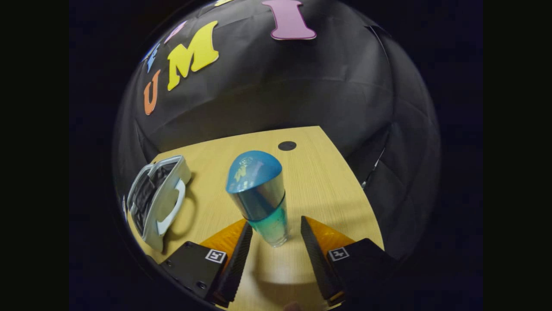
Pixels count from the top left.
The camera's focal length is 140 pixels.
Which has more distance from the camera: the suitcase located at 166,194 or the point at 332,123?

The more distant is the point at 332,123.

